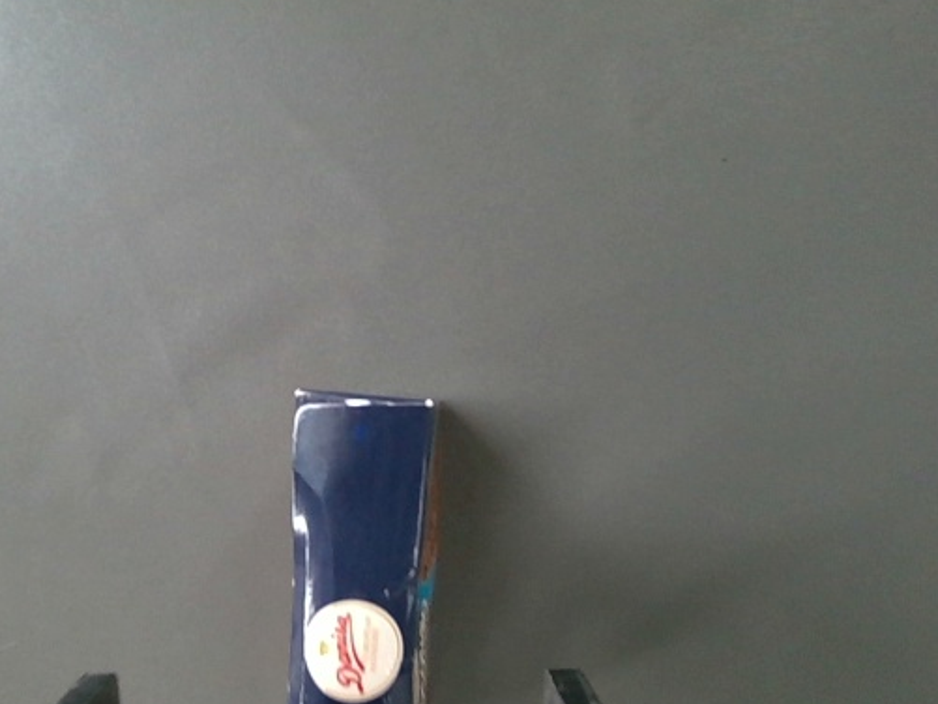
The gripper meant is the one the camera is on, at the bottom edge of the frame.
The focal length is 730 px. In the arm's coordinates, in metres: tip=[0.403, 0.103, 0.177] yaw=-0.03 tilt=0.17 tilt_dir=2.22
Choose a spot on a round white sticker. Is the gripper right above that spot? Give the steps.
Round white sticker: at (351, 639)
Where the gripper would land: (350, 621)
Gap right in the image ~ 0.000 m
Gap up in the image ~ -0.005 m
Image right, in the arm's axes = (cos(yaw), sin(yaw)) = (cos(-0.03), sin(-0.03)) = (1.000, -0.030)
Image up, in the arm's axes = (-sin(yaw), cos(yaw)) = (0.030, 1.000)
Move = gap right * image right + gap up * image up = 0.000 * (1.000, -0.030) + (-0.005) * (0.030, 1.000) = (0.000, -0.005) m
Goal = tip + move = (0.403, 0.103) + (0.000, -0.005) = (0.403, 0.098) m
Distance to move = sqrt(0.000**2 + (-0.005)**2) = 0.005 m
Lined up (within 0.02 m)? 0.005 < 0.02, so yes
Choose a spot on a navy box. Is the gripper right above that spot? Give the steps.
Navy box: at (364, 452)
Where the gripper would land: (350, 621)
Gap right in the image ~ 0.004 m
Gap up in the image ~ 0.047 m
Image right, in the arm's axes = (cos(yaw), sin(yaw)) = (cos(-0.03), sin(-0.03)) = (1.000, -0.030)
Image up, in the arm's axes = (-sin(yaw), cos(yaw)) = (0.030, 1.000)
Move = gap right * image right + gap up * image up = 0.004 * (1.000, -0.030) + 0.047 * (0.030, 1.000) = (0.005, 0.047) m
Goal = tip + move = (0.403, 0.103) + (0.005, 0.047) = (0.408, 0.150) m
Distance to move = sqrt(0.005**2 + 0.047**2) = 0.047 m
Lined up (within 0.02 m)? 0.047 >= 0.02, so no
